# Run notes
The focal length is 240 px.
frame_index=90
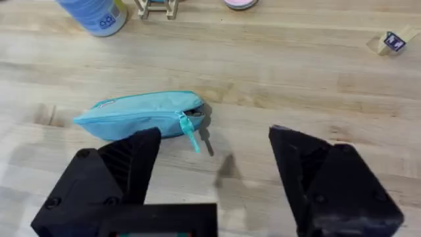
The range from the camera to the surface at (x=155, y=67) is fifty-two centimetres.
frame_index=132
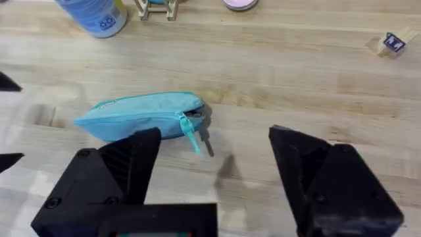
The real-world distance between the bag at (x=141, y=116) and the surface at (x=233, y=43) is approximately twenty-five centimetres.
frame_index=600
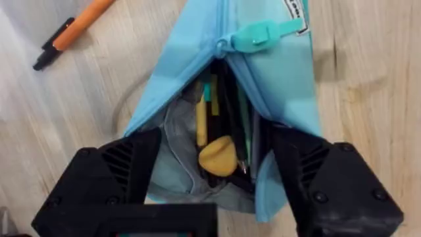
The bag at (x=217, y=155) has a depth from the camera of twenty-three centimetres.
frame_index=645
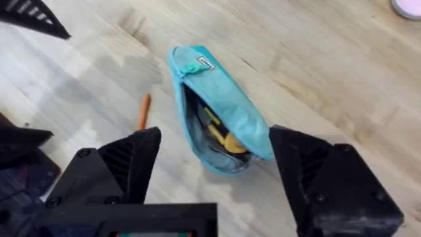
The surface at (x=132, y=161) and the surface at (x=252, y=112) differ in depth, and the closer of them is the surface at (x=132, y=161).
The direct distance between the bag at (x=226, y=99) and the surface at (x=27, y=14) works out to twenty-four centimetres.
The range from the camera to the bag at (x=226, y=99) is thirty-six centimetres.
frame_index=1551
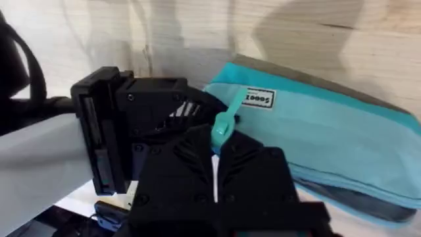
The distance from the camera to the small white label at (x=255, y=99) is twenty-two centimetres.
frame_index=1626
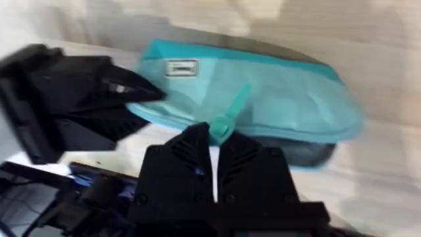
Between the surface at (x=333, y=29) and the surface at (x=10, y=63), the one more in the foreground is the surface at (x=10, y=63).
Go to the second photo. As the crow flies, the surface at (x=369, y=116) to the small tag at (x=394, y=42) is thirteen centimetres.
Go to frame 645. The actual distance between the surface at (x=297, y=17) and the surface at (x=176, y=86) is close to twenty-five centimetres.
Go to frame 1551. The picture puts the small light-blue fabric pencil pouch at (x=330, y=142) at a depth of twenty-one centimetres.
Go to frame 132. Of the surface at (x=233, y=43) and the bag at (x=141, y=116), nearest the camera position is the bag at (x=141, y=116).
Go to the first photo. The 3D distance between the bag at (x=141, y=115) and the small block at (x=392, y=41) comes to forty-four centimetres.
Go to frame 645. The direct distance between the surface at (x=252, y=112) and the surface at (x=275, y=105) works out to seven centimetres.
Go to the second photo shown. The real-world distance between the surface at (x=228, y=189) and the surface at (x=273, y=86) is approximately twenty-one centimetres.
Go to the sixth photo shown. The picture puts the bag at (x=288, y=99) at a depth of twenty-two centimetres.
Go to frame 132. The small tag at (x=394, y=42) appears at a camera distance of forty-one centimetres.
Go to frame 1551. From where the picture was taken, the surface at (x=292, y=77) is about twenty-seven centimetres away.
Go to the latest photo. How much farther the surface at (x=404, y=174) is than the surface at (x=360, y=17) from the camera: nine centimetres.
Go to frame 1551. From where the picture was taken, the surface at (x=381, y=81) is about twenty-four centimetres away.
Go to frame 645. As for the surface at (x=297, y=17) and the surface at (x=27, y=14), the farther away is the surface at (x=297, y=17).
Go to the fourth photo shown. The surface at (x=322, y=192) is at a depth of eleven centimetres.
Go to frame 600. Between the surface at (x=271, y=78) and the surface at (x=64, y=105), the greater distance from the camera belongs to the surface at (x=64, y=105).
